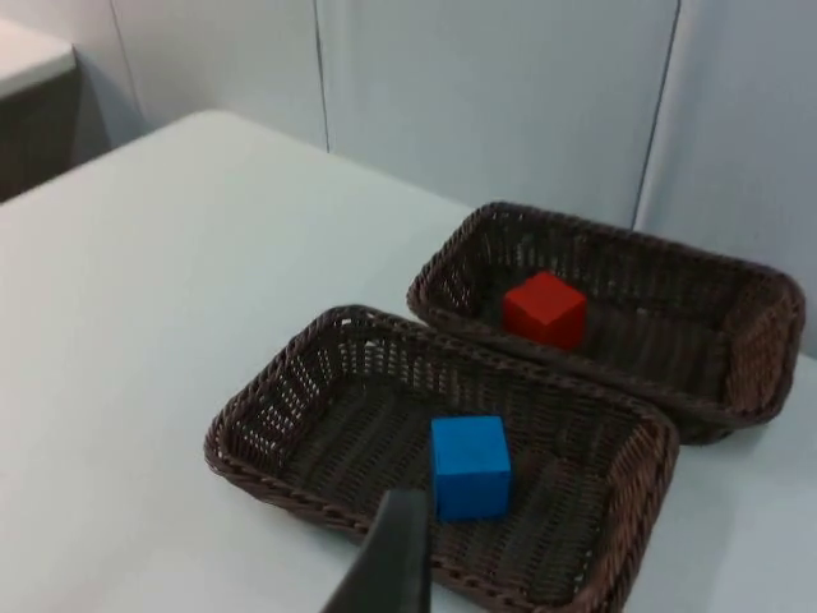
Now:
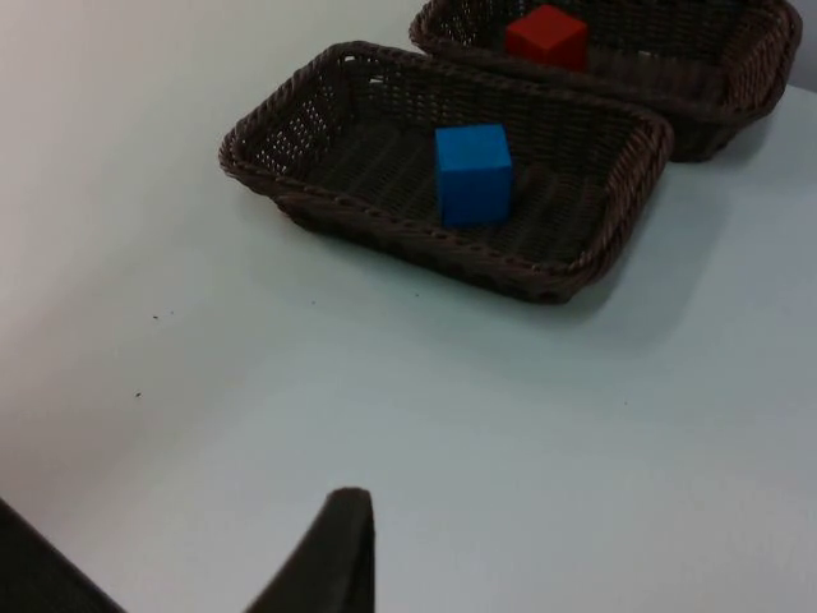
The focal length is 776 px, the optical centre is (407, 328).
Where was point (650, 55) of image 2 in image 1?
[649, 313]
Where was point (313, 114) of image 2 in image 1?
[306, 381]
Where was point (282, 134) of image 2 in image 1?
[273, 409]
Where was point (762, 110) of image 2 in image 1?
[770, 413]
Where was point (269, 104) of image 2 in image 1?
[262, 379]
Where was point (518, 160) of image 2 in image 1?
[517, 439]
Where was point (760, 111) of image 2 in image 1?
[768, 414]
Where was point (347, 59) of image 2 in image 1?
[344, 322]
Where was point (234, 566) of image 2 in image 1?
out of view
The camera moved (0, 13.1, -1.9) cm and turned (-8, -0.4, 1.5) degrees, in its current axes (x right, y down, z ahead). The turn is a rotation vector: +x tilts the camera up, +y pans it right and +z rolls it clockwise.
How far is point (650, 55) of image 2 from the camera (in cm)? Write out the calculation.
Same point in image 1: (649, 313)
Lens distortion: small
Without the rotation = (649, 313) rotated by (8, 0.4, -1.5) degrees = (656, 197)
Shift in y = 197 - 55 = 142 px
Pixels from centre = 197 - 328 = -131 px
Depth = (focal length · move down - pixels from centre · move ahead) / shift = (776 · 13.1 - (-131) · (-1.9)) / 142 = (10165.6 - 248.9) / 142 = 9916.7 / 142 = 69.8 cm
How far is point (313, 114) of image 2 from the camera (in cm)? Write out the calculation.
Same point in image 1: (306, 381)
Lens distortion: small
Without the rotation = (306, 381) rotated by (8, 0.4, -1.5) degrees = (312, 275)
Shift in y = 275 - 114 = 161 px
Pixels from centre = 275 - 328 = -53 px
Depth = (focal length · move down - pixels from centre · move ahead) / shift = (776 · 13.1 - (-53) · (-1.9)) / 161 = (10165.6 - 100.7) / 161 = 10064.9 / 161 = 62.5 cm
